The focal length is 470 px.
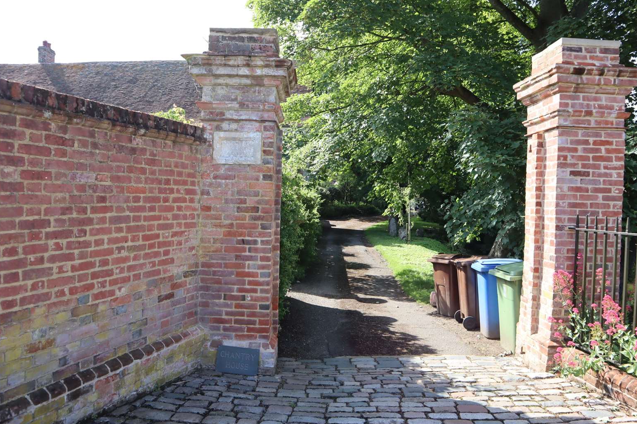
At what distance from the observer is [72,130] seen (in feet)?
10.8

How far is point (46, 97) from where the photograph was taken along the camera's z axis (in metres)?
3.03

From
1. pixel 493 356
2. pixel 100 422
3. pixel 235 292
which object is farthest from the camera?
pixel 493 356

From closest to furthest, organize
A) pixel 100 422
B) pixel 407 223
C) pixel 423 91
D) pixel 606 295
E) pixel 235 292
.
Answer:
1. pixel 100 422
2. pixel 606 295
3. pixel 235 292
4. pixel 423 91
5. pixel 407 223

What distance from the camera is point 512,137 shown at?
27.1 ft

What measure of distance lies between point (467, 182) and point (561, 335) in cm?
739

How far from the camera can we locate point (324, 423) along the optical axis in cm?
351

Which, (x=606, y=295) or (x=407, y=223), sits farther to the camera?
(x=407, y=223)

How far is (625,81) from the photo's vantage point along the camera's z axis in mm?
4640

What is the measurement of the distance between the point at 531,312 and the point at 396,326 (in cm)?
295

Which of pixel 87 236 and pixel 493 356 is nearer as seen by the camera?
pixel 87 236

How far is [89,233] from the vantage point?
348 centimetres

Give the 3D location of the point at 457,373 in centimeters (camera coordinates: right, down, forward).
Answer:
(144, 167, 491)

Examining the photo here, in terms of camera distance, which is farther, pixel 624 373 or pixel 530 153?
pixel 530 153

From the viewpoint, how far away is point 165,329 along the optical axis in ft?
14.4

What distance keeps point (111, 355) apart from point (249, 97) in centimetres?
264

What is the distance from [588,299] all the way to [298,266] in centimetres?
756

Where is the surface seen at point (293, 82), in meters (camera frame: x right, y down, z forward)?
(-0.28, -1.47, 5.39)

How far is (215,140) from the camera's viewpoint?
4.77m

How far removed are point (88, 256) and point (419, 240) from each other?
19408 millimetres

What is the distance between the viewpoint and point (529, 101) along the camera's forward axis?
5.25 metres

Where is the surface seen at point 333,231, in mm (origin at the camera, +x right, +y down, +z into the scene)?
(825, 1031, 25257)

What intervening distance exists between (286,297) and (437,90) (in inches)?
234
